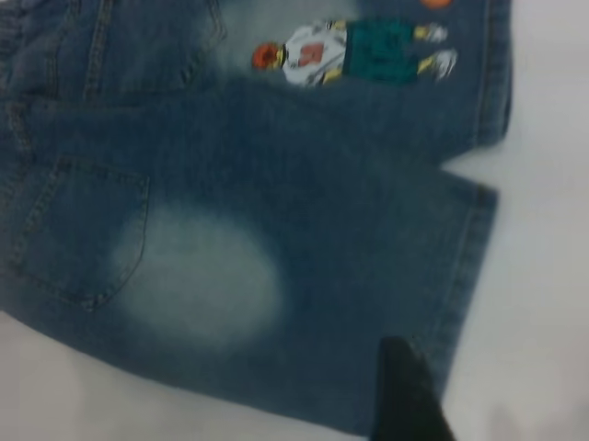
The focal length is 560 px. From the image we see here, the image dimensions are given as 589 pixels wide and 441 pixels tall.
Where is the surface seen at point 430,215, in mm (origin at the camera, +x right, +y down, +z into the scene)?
(96, -7, 385)

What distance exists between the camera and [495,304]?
0.355 m

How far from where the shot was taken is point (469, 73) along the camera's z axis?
16.23 inches

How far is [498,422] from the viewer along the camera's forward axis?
0.334 metres

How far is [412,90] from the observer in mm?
421

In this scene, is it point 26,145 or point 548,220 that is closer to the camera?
point 548,220

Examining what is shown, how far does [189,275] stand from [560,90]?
11.55 inches

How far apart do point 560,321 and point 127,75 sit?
39.4cm

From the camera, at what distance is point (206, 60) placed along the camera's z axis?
482 mm

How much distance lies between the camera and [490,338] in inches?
13.76

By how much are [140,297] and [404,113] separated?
0.242m

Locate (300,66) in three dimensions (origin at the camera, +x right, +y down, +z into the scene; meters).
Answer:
(0.009, -0.130, 0.457)

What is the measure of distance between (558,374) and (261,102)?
28.3cm

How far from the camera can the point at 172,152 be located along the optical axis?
452 millimetres

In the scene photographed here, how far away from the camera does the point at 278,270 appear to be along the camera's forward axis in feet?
1.313

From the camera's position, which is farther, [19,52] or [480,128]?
[19,52]

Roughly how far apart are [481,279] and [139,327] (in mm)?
247

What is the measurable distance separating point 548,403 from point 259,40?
1.144 feet

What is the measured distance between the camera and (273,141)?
0.431 metres

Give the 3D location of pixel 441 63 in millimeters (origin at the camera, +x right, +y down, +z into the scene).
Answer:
(114, -121, 422)

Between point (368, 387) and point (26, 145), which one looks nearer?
point (368, 387)
